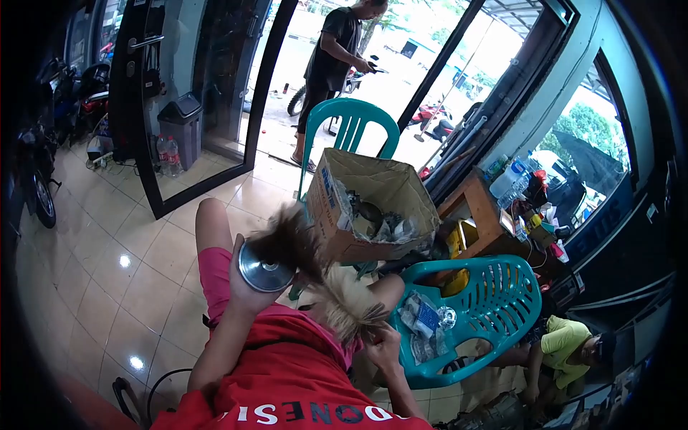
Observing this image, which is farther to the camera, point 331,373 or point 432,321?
point 432,321

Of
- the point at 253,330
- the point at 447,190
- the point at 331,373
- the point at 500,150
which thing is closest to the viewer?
the point at 331,373

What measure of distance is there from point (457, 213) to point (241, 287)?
1646 mm

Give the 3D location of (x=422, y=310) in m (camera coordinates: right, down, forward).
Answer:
(0.333, 0.445, 0.875)

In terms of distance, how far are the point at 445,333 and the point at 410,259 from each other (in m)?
0.653

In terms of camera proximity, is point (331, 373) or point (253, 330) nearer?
point (331, 373)

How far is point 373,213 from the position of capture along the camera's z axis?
41.01 inches

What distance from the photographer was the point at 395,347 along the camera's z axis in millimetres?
426

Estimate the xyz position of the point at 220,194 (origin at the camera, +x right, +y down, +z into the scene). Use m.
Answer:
(-0.888, -0.113, 1.339)

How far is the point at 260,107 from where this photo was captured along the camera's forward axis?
3.797 ft

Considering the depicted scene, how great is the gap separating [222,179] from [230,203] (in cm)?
22.6

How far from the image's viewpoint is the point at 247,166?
147.6 centimetres

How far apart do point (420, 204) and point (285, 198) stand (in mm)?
891

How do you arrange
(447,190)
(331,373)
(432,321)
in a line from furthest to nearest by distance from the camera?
(447,190) → (432,321) → (331,373)

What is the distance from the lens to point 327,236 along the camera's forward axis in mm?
689

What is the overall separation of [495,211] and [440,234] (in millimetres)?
607

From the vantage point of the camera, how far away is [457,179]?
1.453m

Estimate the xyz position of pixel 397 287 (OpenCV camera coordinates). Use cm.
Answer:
(18.0, 27.8, 75.7)

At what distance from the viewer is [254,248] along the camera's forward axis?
1.132 ft

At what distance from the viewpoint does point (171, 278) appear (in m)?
0.850

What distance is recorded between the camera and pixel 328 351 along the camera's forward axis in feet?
1.380

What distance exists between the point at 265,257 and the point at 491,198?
1127mm
